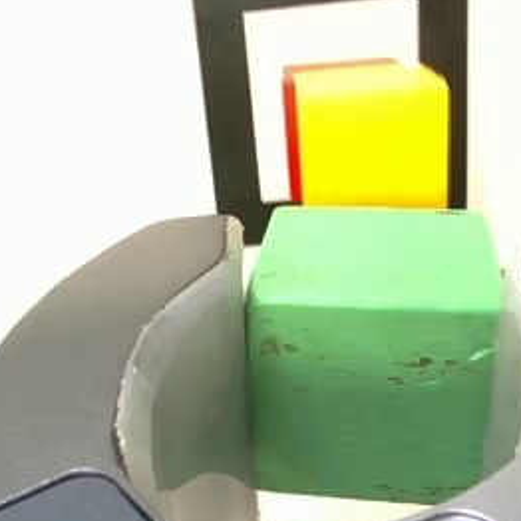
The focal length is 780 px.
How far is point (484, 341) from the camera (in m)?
0.11
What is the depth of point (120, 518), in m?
0.07
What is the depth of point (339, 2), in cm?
27.6
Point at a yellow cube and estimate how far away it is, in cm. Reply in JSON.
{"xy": [370, 118], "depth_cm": 21.3}
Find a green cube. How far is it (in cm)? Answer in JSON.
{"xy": [374, 305], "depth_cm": 11.1}
